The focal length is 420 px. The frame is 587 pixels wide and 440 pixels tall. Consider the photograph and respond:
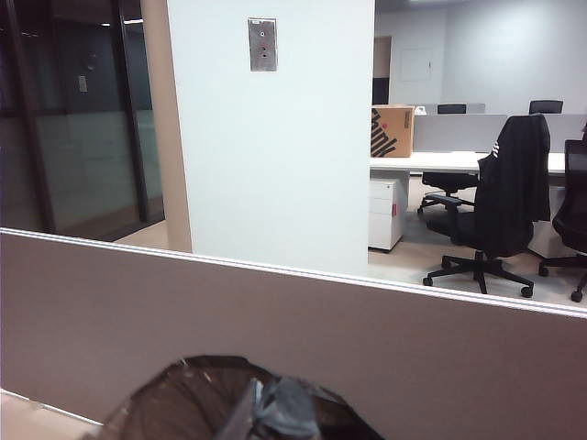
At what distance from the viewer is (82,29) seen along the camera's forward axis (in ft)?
11.334

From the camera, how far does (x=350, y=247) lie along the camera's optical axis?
2.464m

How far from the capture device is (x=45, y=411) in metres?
0.766

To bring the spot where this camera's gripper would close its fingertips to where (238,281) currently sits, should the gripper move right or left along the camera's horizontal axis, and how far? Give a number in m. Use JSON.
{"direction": "left", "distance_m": 0.066}

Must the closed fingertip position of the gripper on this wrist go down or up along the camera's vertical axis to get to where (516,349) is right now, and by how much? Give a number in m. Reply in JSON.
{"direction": "down", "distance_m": 0.093}

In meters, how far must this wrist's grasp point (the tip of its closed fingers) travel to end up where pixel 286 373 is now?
0.462

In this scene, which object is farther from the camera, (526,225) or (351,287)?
(526,225)

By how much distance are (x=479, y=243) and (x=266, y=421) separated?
2.838 m

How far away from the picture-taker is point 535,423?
1.408 ft

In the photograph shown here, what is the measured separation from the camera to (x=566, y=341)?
396mm

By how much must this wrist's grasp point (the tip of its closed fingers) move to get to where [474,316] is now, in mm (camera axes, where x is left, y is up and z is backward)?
(-186, -61, -326)

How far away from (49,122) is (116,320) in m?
3.183

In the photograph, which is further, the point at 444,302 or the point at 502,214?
the point at 502,214

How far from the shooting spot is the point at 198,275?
21.13 inches

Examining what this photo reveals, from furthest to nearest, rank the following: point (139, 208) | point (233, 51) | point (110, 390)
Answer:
1. point (139, 208)
2. point (233, 51)
3. point (110, 390)

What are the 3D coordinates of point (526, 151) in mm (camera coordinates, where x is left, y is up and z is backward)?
(-1381, 406, -2539)

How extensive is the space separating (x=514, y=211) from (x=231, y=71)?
1.853 m

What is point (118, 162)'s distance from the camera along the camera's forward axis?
12.703 feet

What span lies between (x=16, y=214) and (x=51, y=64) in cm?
118.5

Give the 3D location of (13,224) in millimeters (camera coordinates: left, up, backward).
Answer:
(1992, -38, -2922)

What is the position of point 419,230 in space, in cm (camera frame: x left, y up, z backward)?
(-116.3, -11.4, -401.6)

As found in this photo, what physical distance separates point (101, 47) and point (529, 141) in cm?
345.5

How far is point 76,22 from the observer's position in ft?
11.181

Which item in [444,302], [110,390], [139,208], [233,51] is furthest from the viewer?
[139,208]

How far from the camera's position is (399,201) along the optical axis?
3.582 m

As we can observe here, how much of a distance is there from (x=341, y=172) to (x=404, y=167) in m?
1.296

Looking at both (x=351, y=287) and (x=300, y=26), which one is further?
(x=300, y=26)
